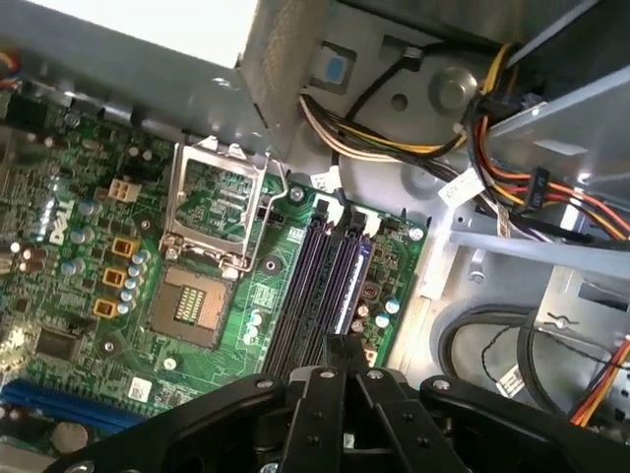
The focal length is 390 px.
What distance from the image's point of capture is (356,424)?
11.8cm

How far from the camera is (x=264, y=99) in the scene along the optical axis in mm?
115

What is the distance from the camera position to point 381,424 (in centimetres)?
9.0

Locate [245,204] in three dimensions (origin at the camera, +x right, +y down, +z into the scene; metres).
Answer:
(-0.040, -0.021, 0.221)

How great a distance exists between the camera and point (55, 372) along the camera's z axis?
0.747 ft

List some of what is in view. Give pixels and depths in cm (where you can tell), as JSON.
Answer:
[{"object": "dark stick", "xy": [346, 277]}, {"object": "open processor socket", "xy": [212, 211], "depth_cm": 22.2}]

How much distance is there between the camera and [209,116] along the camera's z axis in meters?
0.148

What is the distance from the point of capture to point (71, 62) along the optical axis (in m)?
0.130

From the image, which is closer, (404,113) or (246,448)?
(246,448)

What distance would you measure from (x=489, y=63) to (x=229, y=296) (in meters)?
0.204

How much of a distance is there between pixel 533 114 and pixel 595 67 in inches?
1.21

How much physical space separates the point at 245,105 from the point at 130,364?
185 mm

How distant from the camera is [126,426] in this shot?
21.9 centimetres

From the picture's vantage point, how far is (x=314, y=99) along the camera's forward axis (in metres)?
0.227

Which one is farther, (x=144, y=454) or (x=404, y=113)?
(x=404, y=113)

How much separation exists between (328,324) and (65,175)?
17.0 centimetres

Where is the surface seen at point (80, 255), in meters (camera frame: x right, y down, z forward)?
(-0.136, 0.008, 0.222)

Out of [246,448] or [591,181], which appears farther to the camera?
[591,181]
